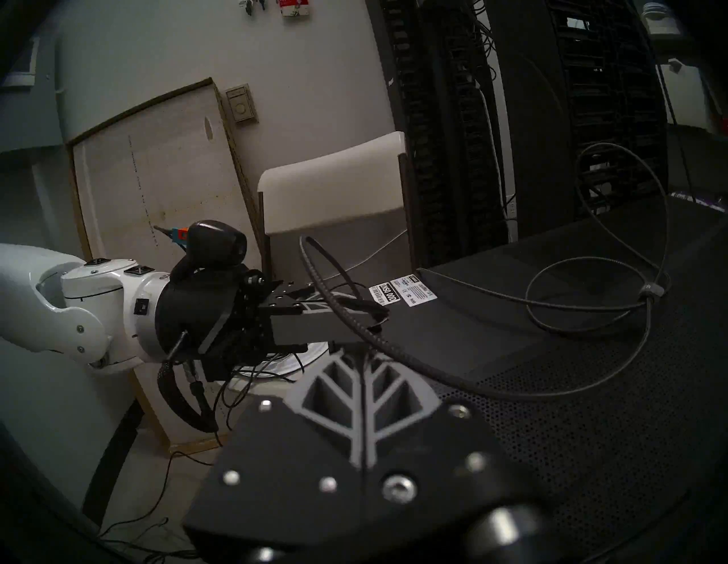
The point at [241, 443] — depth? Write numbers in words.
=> Six centimetres
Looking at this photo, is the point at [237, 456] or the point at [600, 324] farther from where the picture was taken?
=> The point at [600, 324]
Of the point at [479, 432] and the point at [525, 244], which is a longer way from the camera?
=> The point at [525, 244]
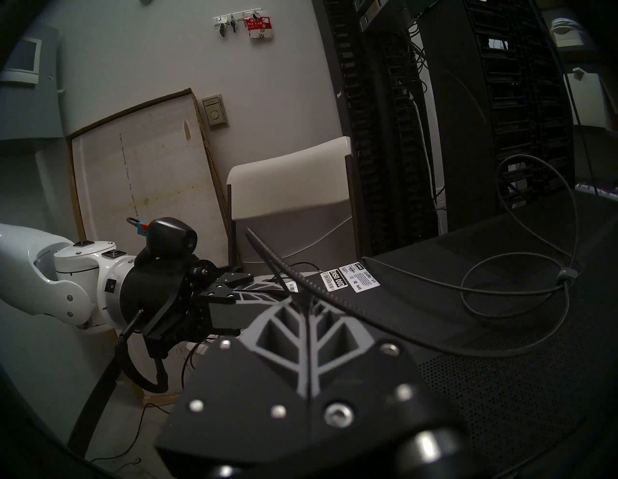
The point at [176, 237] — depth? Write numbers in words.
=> Twenty centimetres
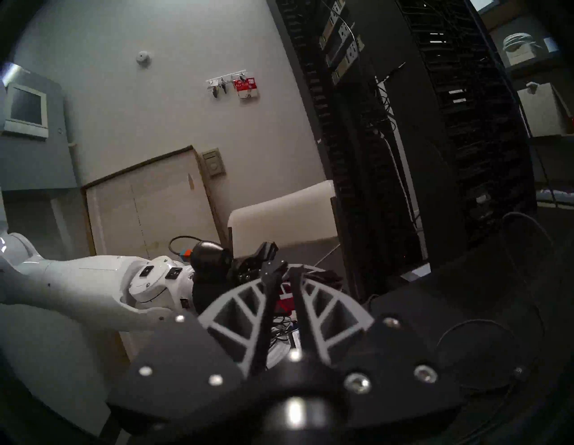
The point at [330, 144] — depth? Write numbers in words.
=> One hundred three centimetres
